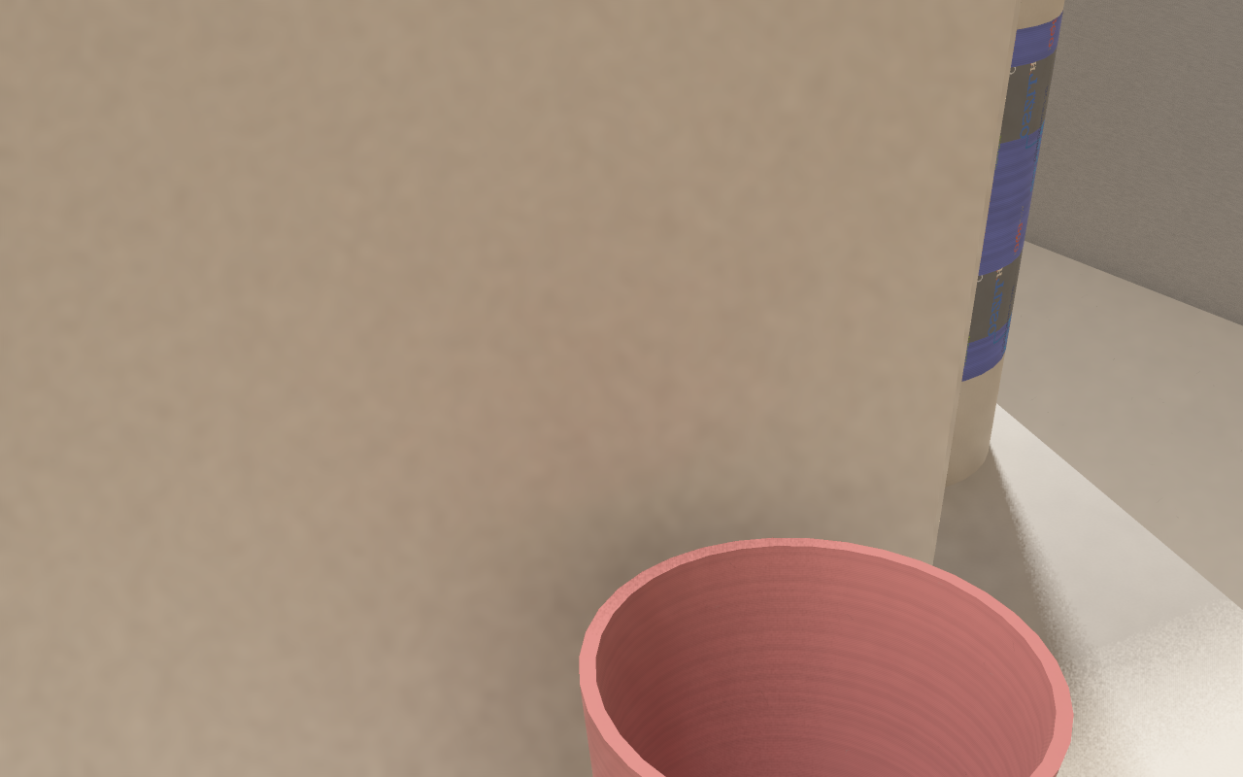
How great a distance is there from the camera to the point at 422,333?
28.7 centimetres

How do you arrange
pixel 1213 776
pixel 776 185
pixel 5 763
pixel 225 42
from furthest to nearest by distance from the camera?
pixel 1213 776 → pixel 776 185 → pixel 5 763 → pixel 225 42

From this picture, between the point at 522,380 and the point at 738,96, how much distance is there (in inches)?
2.68

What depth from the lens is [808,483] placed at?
358 mm

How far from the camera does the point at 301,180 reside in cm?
26.2

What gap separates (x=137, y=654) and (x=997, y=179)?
0.302 m

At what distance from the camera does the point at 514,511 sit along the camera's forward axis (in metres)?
0.317

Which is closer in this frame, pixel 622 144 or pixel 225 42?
pixel 225 42

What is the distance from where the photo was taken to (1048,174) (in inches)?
122.96

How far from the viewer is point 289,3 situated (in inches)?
9.78

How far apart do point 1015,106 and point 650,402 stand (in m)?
0.205

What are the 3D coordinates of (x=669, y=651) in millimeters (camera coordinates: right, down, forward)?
(10, 53, 319)

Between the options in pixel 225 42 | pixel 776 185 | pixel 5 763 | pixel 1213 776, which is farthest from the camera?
pixel 1213 776

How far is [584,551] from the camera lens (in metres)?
0.331

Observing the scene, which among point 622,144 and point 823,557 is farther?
point 823,557

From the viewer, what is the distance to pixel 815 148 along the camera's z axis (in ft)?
1.041

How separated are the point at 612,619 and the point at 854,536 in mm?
95

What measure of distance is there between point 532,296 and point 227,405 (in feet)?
0.197

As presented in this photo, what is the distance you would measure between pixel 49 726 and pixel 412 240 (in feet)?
0.354

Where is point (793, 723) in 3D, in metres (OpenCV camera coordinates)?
(0.037, 0.071, 0.336)

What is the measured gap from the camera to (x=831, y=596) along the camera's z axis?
0.326m

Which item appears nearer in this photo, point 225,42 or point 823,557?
point 225,42

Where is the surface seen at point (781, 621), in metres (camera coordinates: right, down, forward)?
(0.033, 0.048, 0.328)
